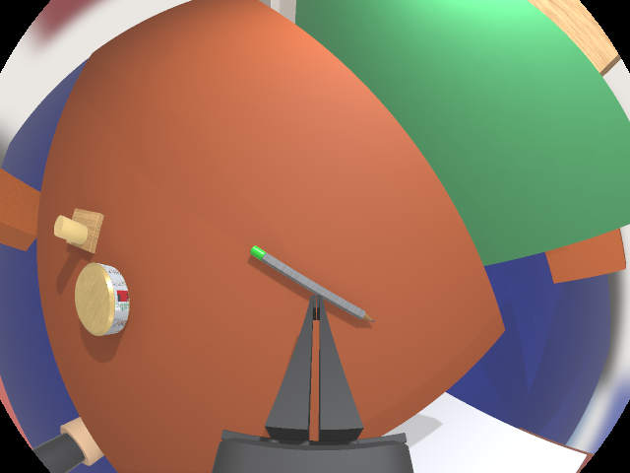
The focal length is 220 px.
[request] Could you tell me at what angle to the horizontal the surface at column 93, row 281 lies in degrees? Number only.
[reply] 0
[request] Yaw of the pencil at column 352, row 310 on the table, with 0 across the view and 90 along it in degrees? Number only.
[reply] 31
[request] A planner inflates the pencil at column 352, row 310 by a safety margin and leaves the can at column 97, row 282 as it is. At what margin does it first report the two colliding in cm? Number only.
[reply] 16.2
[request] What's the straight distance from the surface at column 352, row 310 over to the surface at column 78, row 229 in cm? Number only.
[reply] 35.7
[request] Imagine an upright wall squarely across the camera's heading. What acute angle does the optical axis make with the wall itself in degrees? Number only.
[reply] 15
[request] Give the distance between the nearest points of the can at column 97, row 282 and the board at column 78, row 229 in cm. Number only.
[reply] 2.9
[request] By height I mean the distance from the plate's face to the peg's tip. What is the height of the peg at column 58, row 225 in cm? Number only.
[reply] 4.9
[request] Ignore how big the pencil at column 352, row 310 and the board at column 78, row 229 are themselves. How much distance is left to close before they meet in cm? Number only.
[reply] 23.2
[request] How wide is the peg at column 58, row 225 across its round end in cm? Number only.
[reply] 2.7
